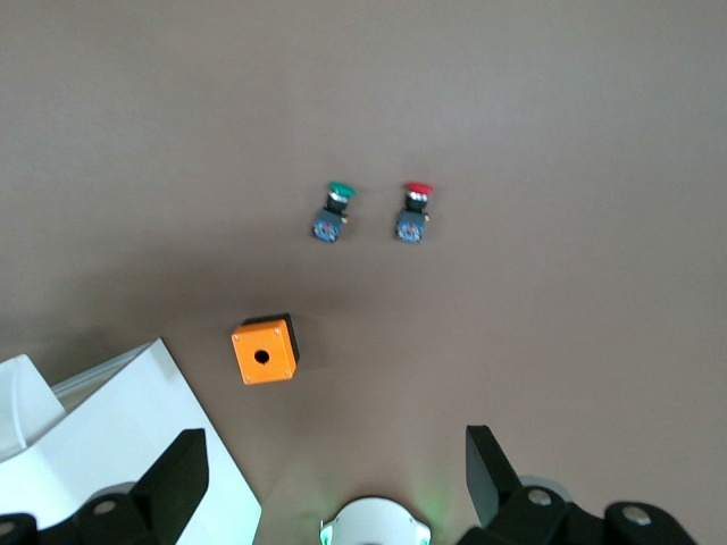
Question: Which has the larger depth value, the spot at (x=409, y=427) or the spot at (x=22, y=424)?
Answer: the spot at (x=409, y=427)

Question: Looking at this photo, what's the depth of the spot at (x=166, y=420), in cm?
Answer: about 61.9 cm

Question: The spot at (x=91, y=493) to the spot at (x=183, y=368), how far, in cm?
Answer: about 25.6 cm

